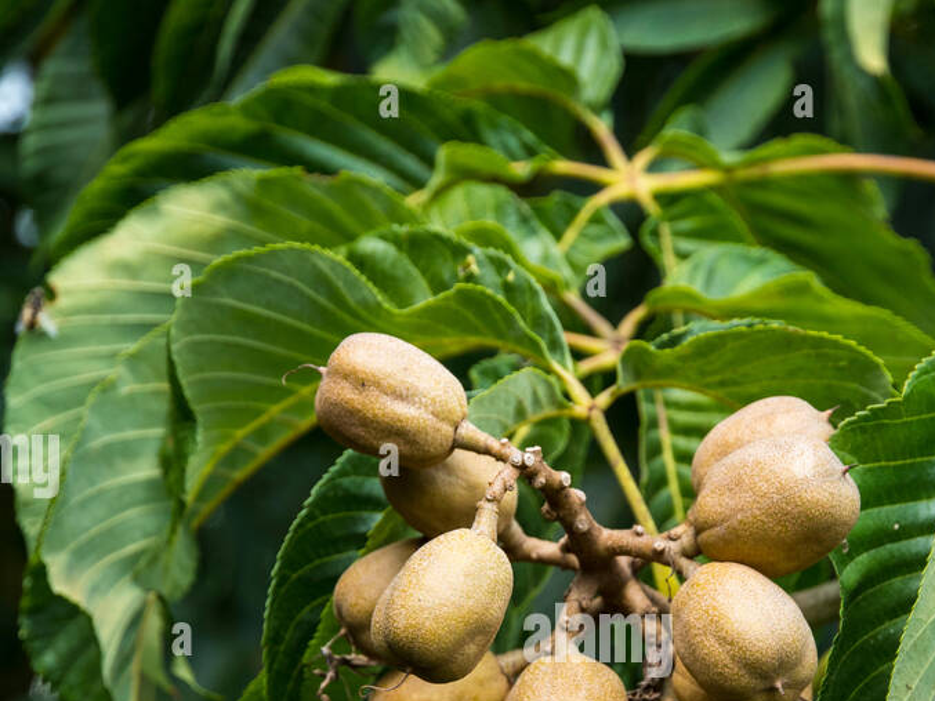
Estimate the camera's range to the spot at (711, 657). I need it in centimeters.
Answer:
I'd estimate 61.2cm.
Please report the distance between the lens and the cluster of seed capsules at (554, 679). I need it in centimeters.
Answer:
I'd estimate 62.6cm.
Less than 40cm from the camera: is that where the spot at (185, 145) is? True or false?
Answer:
False
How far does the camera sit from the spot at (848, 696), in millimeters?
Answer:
Maybe 667mm.
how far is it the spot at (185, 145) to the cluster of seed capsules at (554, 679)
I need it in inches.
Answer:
approx 12.6in
